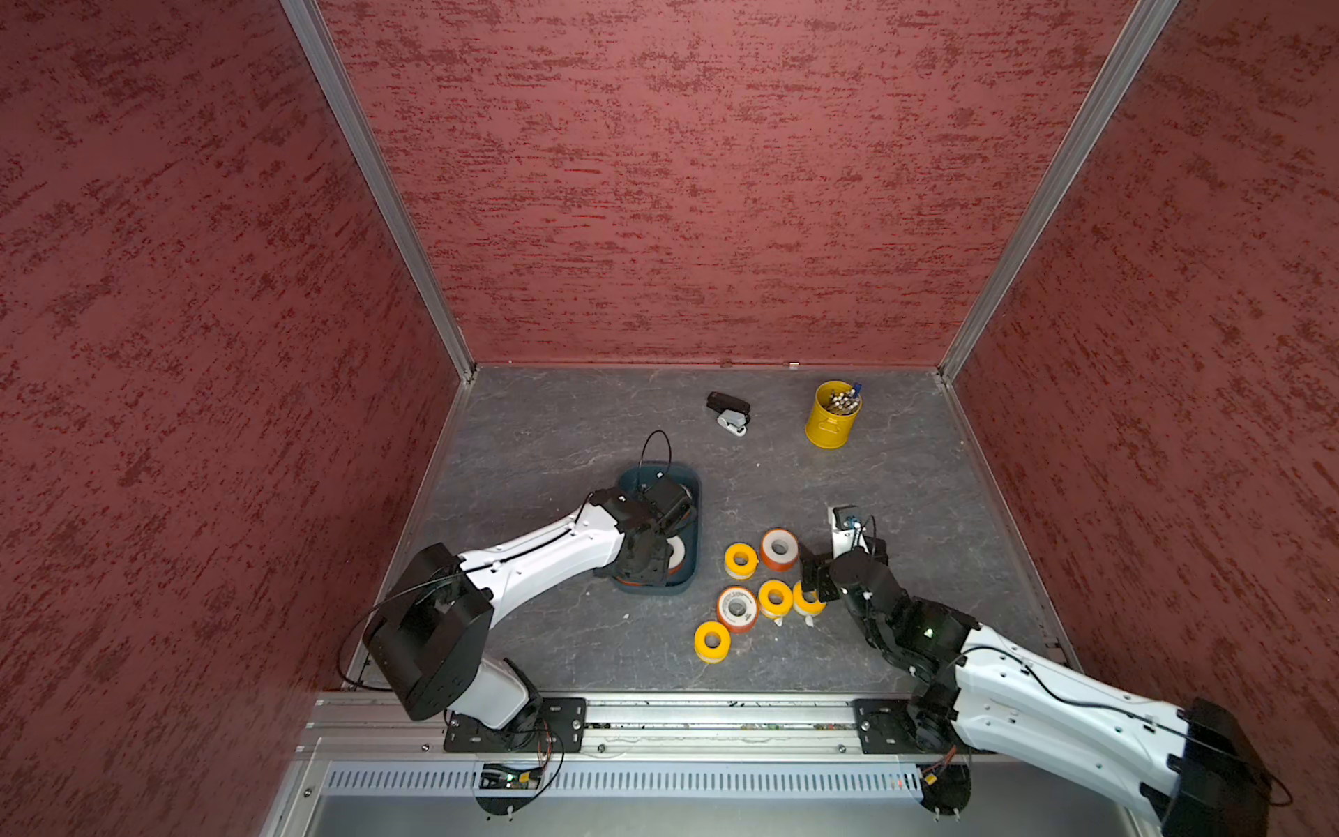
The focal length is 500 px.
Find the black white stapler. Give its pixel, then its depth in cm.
(733, 416), 110.2 cm
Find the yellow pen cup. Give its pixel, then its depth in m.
(837, 404), 0.942 m
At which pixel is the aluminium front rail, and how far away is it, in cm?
(637, 731), 76.6 cm
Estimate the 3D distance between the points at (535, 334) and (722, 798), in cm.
97.1
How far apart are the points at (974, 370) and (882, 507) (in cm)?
44.0
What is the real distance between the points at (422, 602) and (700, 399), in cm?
78.0
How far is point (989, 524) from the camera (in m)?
0.98
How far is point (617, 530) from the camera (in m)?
0.58
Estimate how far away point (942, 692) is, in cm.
66.2
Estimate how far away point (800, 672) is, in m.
0.81
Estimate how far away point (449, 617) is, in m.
0.43
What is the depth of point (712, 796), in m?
0.71
